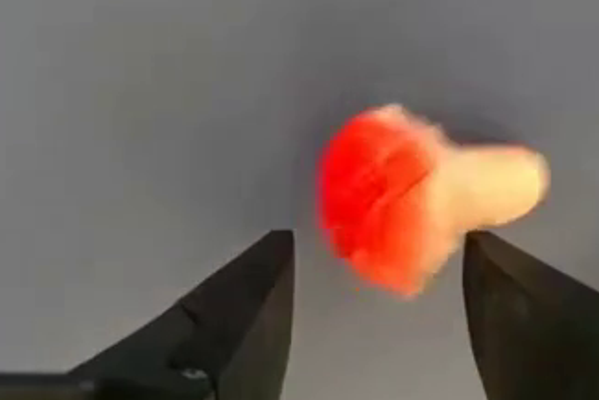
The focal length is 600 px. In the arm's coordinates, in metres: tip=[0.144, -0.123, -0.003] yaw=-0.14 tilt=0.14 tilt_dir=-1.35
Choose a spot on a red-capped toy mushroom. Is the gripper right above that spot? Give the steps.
Red-capped toy mushroom: pixel (421, 196)
Spot straight below the gripper: (353, 222)
Offset right in the picture ≈ 0.013 m
Offset up in the picture ≈ 0.007 m
Picture right, in the arm's axes = (cos(yaw), sin(yaw)) = (cos(-0.14), sin(-0.14)) = (0.990, -0.140)
Picture up, in the arm's axes = (-sin(yaw), cos(yaw)) = (0.140, 0.990)
Move = offset right × picture right + offset up × picture up = 0.013 × (0.990, -0.140) + 0.007 × (0.140, 0.990) = (0.014, 0.005) m
Goal = tip + move = (0.144, -0.123) + (0.014, 0.005) = (0.158, -0.118) m
Length of the move = √(0.014² + 0.005²) = 0.015 m
Lined up (within 0.02 m)? 0.015 < 0.02, so yes
